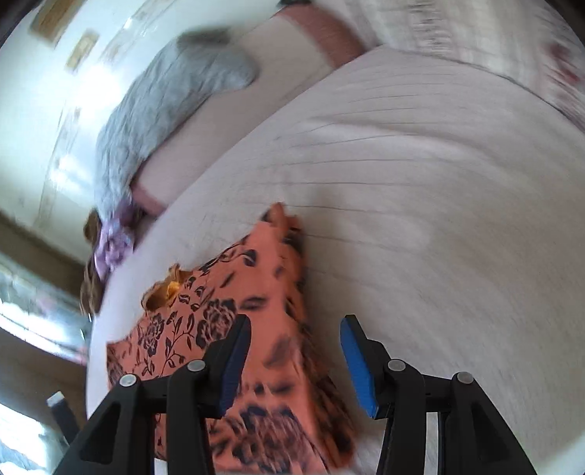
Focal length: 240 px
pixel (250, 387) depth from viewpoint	6 in
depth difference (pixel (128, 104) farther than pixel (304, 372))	12 in
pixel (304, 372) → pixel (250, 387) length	2 in
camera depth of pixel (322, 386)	5 in
